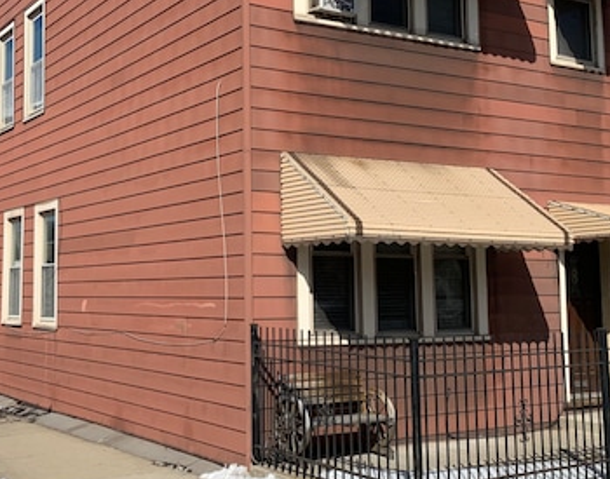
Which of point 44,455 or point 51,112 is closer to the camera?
point 44,455

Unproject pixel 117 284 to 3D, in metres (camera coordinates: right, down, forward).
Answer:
(-2.40, 0.58, 11.52)

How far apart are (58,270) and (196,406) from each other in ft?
15.3

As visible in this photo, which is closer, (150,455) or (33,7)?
(150,455)

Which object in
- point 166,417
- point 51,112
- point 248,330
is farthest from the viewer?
point 51,112

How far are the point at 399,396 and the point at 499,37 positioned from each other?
14.9ft

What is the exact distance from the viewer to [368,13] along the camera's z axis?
32.2 feet

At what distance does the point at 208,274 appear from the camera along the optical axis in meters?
9.44

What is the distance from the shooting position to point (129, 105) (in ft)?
36.9

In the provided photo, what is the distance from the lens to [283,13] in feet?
29.9

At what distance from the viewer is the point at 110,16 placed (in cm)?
1187

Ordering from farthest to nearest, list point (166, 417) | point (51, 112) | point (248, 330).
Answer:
1. point (51, 112)
2. point (166, 417)
3. point (248, 330)

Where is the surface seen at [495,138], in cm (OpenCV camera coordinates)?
(225, -120, 1080)

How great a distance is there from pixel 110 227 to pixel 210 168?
2.82 meters

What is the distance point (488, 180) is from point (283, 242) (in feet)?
9.14

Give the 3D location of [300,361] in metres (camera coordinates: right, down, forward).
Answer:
(-0.04, 1.06, 7.98)

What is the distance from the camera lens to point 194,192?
9.70 meters

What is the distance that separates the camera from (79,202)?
12.7 m

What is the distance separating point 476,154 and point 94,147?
16.8 ft

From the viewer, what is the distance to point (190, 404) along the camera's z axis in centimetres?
976

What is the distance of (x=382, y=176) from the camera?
9300mm

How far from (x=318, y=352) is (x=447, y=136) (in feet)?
10.1

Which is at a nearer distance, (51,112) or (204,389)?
(204,389)
